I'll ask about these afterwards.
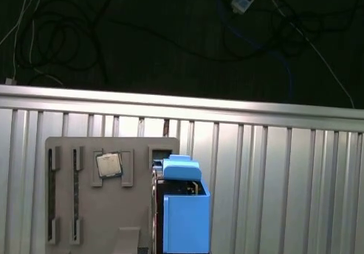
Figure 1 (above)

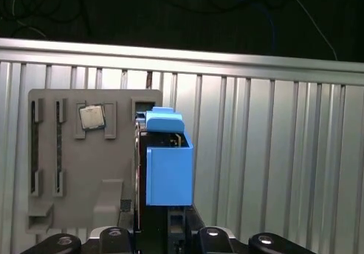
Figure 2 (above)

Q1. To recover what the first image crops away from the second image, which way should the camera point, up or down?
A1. down

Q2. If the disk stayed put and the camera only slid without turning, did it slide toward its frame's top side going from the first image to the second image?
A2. no

